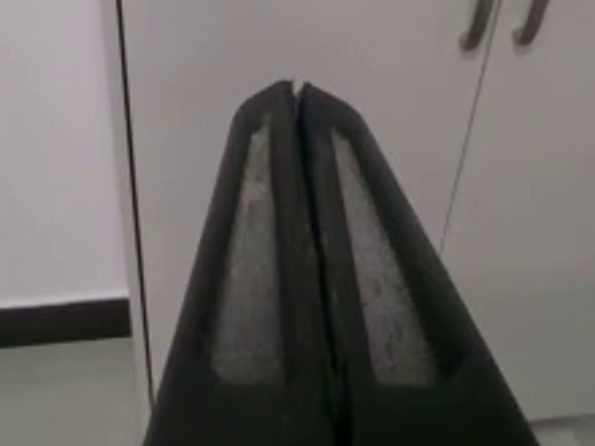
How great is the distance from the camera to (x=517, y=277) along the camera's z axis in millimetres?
758

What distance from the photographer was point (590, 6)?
0.569 meters

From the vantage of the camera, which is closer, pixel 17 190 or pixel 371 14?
pixel 371 14

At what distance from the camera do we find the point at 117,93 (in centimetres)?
51.6

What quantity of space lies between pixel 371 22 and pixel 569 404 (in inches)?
21.60

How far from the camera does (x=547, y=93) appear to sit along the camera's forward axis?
613 millimetres

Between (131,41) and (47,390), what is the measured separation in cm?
66.1

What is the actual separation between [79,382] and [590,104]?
27.15 inches

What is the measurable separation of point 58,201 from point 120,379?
248 millimetres

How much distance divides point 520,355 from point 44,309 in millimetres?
546

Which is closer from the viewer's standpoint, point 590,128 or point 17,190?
point 590,128

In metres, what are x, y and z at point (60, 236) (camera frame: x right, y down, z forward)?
(-0.267, 0.015, 0.986)

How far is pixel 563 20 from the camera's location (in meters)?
0.571

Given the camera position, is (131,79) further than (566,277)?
No

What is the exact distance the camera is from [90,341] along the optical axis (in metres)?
1.097

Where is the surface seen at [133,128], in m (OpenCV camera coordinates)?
(-0.103, -0.059, 0.546)

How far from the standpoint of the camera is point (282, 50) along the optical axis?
53.4 cm

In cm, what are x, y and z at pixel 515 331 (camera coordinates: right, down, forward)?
(19.1, 9.4, 81.4)

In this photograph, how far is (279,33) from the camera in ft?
1.724

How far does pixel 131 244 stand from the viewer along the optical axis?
0.615 meters

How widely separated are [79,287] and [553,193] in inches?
23.12
